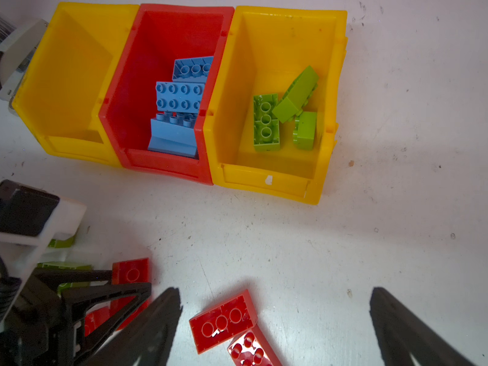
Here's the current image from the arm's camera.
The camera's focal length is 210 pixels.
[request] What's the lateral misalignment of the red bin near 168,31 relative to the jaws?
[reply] 129 mm to the left
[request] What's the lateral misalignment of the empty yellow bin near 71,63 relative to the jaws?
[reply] 273 mm to the left
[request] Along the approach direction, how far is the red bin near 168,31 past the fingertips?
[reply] around 252 mm
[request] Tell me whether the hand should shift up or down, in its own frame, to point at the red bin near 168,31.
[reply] up
